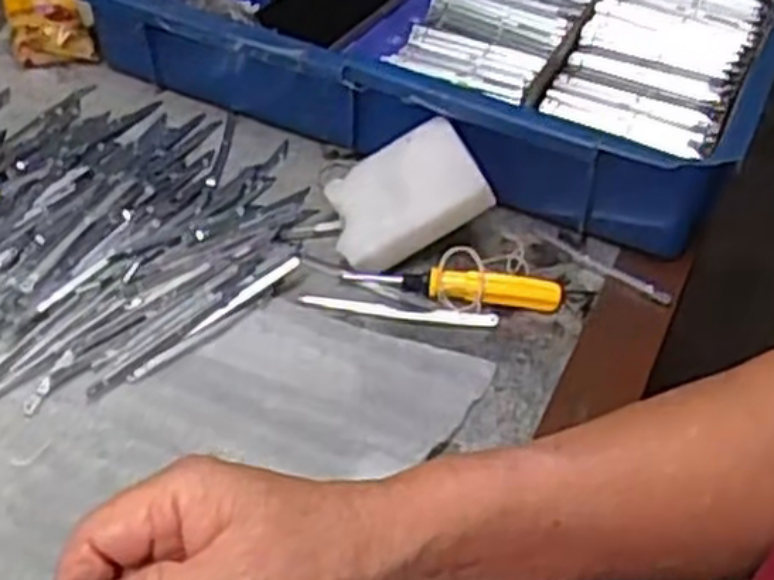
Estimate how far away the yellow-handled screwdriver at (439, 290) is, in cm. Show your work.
Edges: (344, 272), (565, 297)
Actual span across the line of sight ≈ 11.9 cm
Span in the image = √((565 − 344)² + (297 − 272)²) = 222 px
Focal length ≈ 1020 px
Depth = focal length × actual span / span in the image = 1020 × 11.9 / 222 = 54.7 cm
